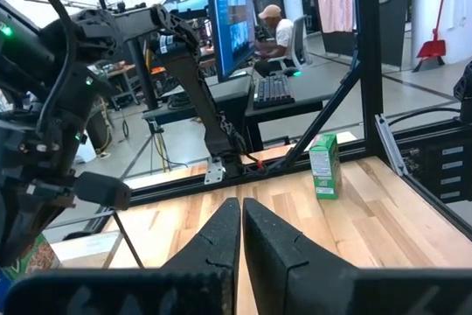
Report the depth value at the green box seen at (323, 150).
Roughly 55.5 cm

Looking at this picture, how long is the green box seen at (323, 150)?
Roughly 13.7 cm

